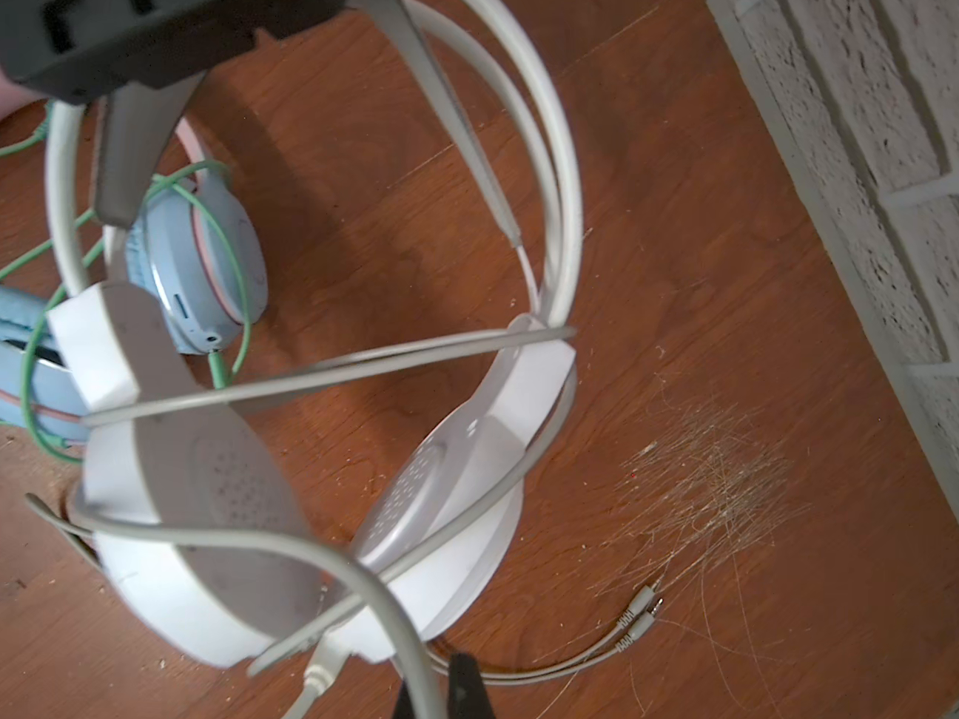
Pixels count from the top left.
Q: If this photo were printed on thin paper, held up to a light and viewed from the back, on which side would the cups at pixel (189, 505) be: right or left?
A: Right.
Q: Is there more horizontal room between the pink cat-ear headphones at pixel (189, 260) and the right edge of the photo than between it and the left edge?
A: Yes.
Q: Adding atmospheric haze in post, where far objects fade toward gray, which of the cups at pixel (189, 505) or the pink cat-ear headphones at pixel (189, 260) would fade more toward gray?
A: The pink cat-ear headphones.
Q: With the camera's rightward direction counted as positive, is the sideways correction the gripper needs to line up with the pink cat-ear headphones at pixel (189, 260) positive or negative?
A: Negative.
